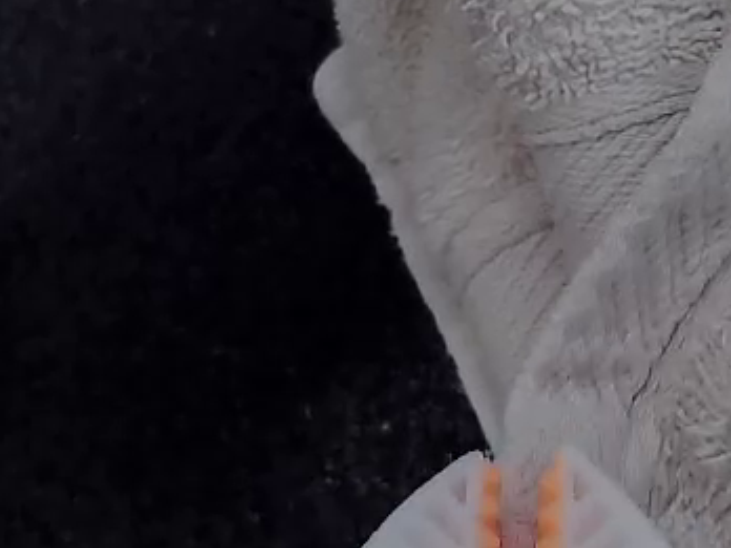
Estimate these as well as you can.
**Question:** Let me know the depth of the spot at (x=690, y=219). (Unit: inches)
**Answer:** 5.1 inches

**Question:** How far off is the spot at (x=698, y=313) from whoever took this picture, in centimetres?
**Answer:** 13.2 centimetres

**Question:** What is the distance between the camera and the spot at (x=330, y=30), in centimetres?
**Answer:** 20.4 centimetres

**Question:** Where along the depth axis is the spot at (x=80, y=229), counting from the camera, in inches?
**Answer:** 8.5 inches

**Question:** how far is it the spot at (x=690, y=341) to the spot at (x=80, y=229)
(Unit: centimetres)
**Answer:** 12.6 centimetres

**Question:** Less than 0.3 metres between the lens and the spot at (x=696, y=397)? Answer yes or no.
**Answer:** Yes

